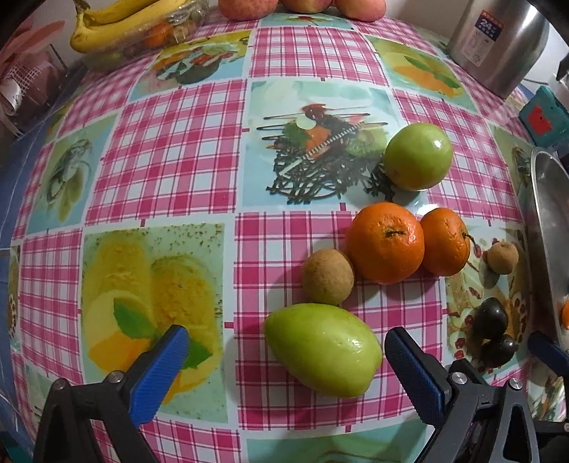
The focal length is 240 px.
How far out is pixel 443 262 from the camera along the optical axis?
9.9 centimetres

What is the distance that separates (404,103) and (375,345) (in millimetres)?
191

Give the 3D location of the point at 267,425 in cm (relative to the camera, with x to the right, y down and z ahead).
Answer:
(-1.0, 10.5, 9.6)

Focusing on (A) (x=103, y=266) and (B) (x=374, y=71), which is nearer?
(A) (x=103, y=266)

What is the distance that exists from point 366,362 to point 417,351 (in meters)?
0.022

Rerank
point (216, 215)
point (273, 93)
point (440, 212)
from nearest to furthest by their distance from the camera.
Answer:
point (440, 212) < point (216, 215) < point (273, 93)

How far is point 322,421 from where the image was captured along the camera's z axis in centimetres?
9.6

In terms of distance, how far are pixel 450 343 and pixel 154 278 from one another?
18.8cm

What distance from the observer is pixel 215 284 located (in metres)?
0.121

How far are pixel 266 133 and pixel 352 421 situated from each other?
0.187 metres

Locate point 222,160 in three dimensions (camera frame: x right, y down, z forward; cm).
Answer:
(-4.0, -4.6, 14.4)

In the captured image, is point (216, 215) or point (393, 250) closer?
point (393, 250)

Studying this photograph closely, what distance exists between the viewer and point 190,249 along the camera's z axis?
0.417ft

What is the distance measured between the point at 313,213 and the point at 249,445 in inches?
5.55

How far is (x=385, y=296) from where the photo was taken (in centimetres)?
11.9

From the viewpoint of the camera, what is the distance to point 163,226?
0.131 m

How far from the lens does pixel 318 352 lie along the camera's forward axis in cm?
7.8

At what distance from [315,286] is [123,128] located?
206mm

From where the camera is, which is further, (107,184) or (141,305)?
(107,184)

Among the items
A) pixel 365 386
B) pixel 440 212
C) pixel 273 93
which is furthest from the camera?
pixel 273 93

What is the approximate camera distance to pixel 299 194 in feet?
0.449

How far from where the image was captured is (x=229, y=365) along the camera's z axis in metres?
0.108

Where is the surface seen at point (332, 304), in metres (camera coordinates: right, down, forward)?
(0.022, 0.033, 0.102)
